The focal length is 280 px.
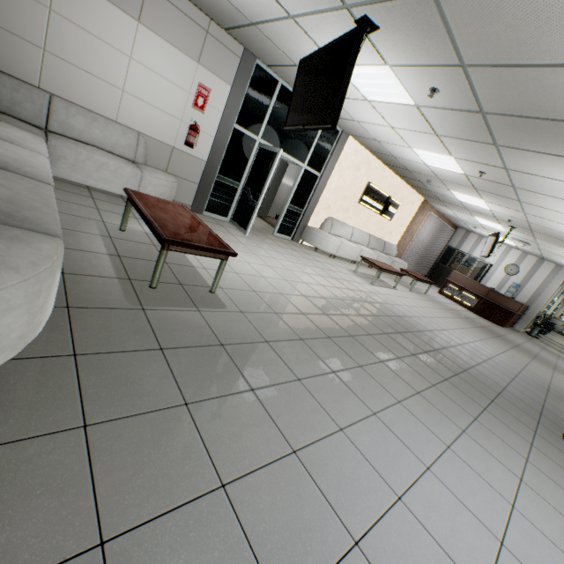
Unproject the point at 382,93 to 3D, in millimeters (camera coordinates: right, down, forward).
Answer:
(1625, -3057, 4582)

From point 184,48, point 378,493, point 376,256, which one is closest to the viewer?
point 378,493

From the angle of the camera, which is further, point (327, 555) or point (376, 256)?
point (376, 256)

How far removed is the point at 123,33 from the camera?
170 inches

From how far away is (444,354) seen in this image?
15.7ft

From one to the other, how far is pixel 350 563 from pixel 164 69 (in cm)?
649

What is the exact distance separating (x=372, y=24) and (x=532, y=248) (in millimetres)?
12351

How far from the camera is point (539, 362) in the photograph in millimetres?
8016

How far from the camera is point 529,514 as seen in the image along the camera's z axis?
2.09 metres

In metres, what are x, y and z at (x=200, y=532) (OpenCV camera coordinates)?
(-0.33, 1.02, 1.14)

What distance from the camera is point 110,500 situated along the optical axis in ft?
3.65

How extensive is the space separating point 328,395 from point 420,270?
14.8 metres

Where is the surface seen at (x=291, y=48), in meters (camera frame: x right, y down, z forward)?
(0.15, -3.73, 4.50)

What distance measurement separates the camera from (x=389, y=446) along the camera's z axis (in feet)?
6.91

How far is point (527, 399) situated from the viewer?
4.51 metres

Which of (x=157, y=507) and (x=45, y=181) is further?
(x=45, y=181)

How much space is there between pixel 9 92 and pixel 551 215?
10.3 metres

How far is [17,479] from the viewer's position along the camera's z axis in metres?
1.05

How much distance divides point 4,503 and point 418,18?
4412 millimetres

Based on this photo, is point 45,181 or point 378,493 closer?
point 378,493

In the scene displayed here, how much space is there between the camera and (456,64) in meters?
3.14

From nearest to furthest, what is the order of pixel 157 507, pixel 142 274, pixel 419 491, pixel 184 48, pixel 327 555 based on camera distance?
1. pixel 157 507
2. pixel 327 555
3. pixel 419 491
4. pixel 142 274
5. pixel 184 48

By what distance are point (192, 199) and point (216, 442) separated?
5.66 meters
